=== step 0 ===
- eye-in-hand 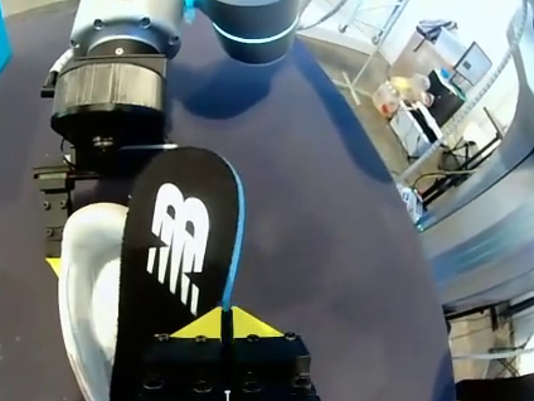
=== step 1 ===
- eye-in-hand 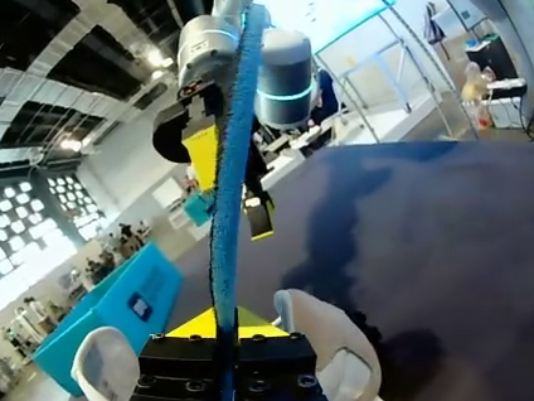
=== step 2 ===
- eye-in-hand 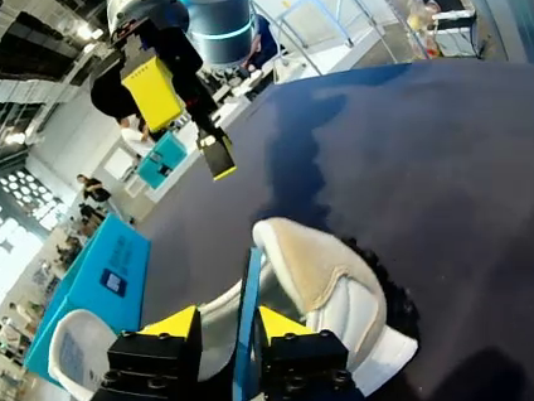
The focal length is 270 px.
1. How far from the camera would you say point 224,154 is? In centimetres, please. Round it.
~23 cm.
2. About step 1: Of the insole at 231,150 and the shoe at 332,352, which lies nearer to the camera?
The insole.
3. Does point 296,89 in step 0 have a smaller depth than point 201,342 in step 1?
No.
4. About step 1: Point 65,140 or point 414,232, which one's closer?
Point 414,232.
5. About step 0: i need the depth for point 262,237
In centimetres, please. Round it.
~27 cm.
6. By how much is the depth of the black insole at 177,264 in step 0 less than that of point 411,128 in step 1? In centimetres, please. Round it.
257 cm.
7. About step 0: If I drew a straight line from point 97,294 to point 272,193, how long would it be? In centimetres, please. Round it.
~21 cm.
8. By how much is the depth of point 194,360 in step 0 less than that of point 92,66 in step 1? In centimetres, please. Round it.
526 cm.
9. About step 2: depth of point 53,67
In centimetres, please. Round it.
~524 cm.
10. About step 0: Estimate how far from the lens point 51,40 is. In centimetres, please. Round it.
~32 cm.
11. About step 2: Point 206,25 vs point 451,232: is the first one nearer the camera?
No.
